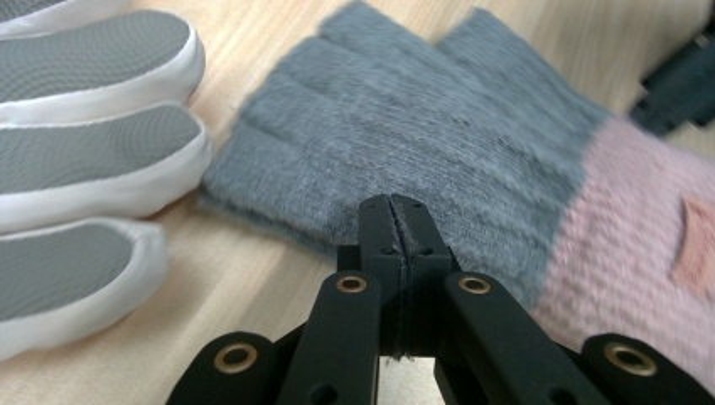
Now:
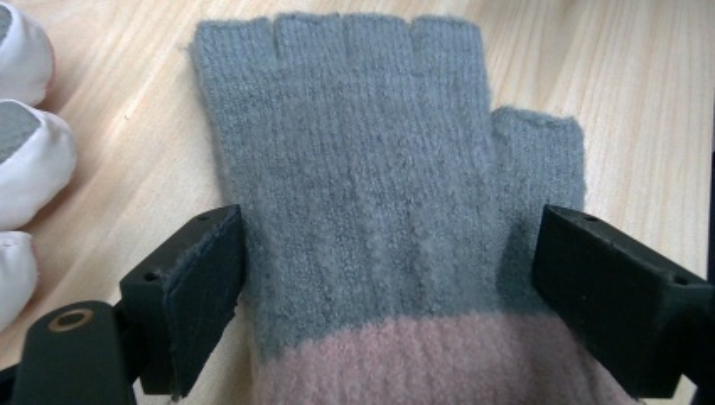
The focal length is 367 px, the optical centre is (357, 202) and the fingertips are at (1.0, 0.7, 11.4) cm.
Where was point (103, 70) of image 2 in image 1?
[213, 63]
